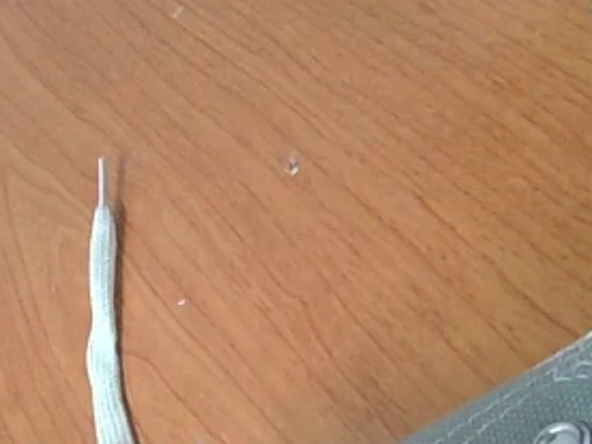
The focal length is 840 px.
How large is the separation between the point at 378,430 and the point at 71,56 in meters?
0.205

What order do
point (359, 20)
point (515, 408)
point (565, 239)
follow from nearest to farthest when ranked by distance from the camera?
1. point (515, 408)
2. point (565, 239)
3. point (359, 20)

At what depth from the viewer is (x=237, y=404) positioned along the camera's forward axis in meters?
0.216

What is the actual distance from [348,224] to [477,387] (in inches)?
2.21

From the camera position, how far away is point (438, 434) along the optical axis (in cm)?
14.2

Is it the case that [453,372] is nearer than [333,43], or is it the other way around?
[453,372]

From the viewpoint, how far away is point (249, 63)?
266mm

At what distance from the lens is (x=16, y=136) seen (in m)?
0.326

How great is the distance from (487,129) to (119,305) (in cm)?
11.9

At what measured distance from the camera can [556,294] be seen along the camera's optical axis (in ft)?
0.604

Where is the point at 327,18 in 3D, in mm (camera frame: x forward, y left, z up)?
(256, -8, 60)

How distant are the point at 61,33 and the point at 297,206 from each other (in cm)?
15.9

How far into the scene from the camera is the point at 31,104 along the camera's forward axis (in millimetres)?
329

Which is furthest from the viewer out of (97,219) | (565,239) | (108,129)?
(108,129)

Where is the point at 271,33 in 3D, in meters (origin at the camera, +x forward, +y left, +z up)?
(0.267, 0.008, 0.058)

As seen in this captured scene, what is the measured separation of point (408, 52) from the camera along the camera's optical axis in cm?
23.3

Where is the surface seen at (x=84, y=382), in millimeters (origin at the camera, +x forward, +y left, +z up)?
(250, 65, -49)

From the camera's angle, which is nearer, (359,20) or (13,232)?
(359,20)

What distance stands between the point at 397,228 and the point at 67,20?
19.2 cm

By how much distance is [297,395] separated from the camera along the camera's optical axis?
0.681 feet

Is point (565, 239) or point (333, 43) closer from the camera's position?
point (565, 239)

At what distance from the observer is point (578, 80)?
7.98 inches

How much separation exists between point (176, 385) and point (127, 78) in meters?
0.122
